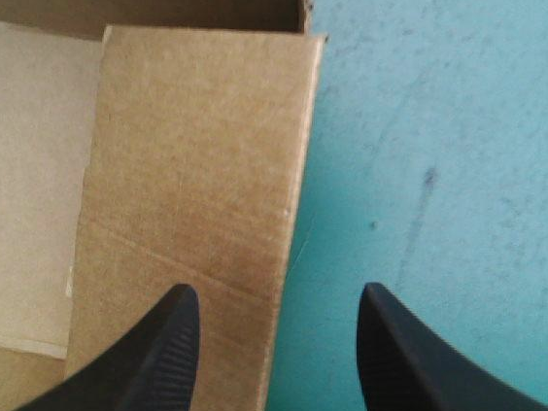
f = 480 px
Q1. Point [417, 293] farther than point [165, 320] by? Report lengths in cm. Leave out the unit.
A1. 15.6

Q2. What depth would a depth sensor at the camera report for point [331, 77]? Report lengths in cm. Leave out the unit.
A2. 24.7

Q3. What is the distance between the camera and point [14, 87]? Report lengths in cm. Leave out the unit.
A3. 25.4

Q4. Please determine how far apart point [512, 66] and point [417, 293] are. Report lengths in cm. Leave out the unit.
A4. 12.5

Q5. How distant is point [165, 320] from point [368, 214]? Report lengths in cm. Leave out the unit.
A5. 17.1

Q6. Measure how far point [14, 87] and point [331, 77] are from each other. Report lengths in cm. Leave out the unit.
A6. 16.8

